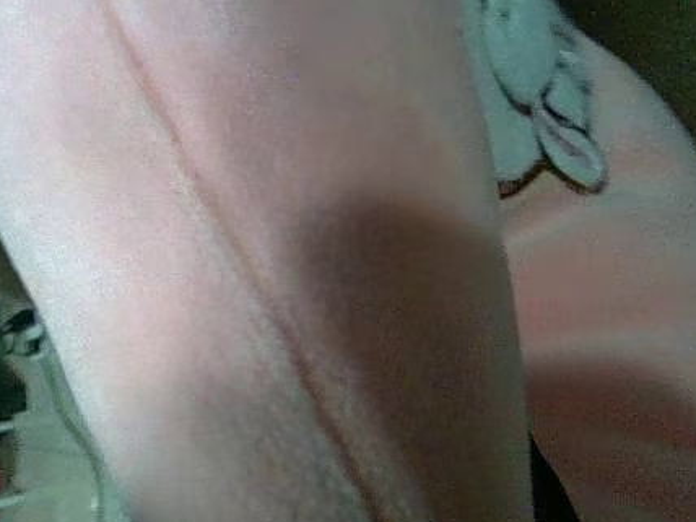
Operator: What's the 3D distance pixel [202, 202] to pixel [210, 218], in centimetres?
Robot: 0.2 cm.
Operator: Let me check the distance from pixel [251, 116] to pixel [124, 72]. Give it in centimetres.
Robot: 1.4 cm.
Operator: Say the depth of pixel [150, 70].
a: 6.3 cm b: 11.1 cm
Robot: a
Operator: How far away from the viewer does pixel [124, 72] sit?
a: 6.3 cm b: 3.3 cm
Robot: a
